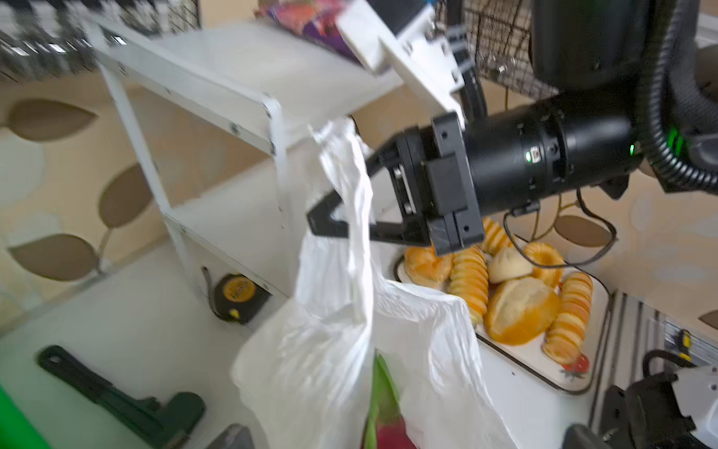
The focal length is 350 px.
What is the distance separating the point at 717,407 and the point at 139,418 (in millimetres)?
603

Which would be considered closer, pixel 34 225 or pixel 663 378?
pixel 663 378

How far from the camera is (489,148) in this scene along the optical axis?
0.19 metres

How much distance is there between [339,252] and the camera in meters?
0.24

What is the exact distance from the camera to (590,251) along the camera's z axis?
0.62m

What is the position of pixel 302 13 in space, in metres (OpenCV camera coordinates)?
(-0.055, -0.208, 0.396)

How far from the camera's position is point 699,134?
145 mm

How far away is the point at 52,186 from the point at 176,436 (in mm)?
350

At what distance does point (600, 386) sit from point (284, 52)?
59.6cm

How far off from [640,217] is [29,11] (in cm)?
77.8

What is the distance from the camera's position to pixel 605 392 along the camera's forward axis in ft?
1.52

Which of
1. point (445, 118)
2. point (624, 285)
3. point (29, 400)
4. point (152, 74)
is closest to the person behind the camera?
point (445, 118)

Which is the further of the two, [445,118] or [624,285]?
[624,285]

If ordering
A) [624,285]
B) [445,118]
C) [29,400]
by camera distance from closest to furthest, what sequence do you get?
[445,118]
[29,400]
[624,285]

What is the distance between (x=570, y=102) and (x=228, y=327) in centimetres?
50.3

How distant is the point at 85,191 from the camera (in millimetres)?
559

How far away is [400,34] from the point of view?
0.20 metres

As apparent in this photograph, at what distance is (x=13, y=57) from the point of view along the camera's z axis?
12.64 inches

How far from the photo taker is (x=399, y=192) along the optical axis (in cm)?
21.1

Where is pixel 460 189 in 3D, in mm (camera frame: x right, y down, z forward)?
(52, -16, 171)

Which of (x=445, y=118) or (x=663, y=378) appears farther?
(x=663, y=378)

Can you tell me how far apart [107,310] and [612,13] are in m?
0.65

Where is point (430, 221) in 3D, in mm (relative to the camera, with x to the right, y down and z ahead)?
(38, -1, 180)
